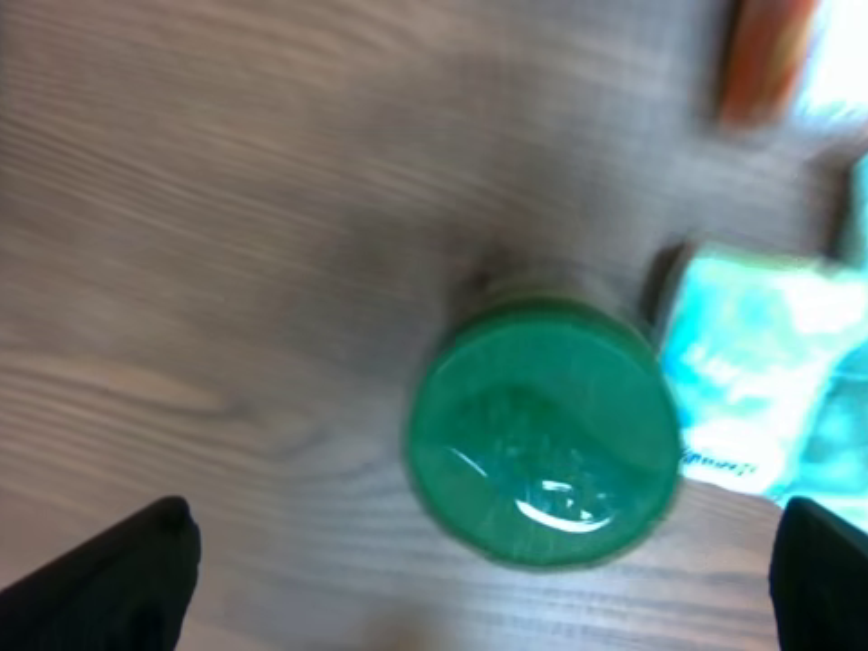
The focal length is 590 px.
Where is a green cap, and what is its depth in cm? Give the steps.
Location: (541, 427)
Opposite edges: (407, 433), (679, 433)
Span in the image = 679 - 407 = 272 px
Actual span ≈ 6.3 cm
Distance from the camera = focal length × actual span / span in the image = 590 × 6.3 / 272 = 13.7 cm
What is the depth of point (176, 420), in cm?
25.1
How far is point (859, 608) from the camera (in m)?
0.07
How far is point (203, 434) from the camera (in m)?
0.25
